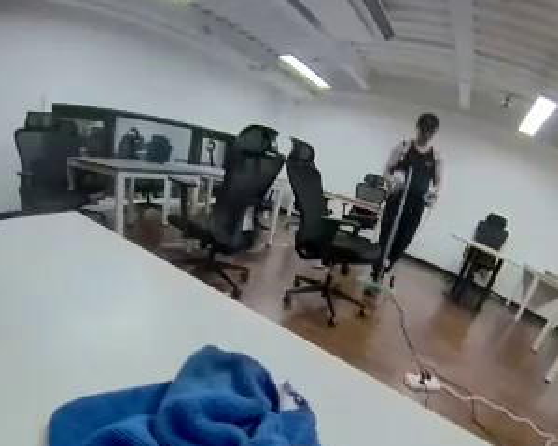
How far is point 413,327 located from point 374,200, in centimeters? 234
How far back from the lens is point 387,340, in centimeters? 183
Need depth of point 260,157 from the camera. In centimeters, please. 174
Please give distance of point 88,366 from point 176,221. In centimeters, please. 190
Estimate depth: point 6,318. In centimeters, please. 17
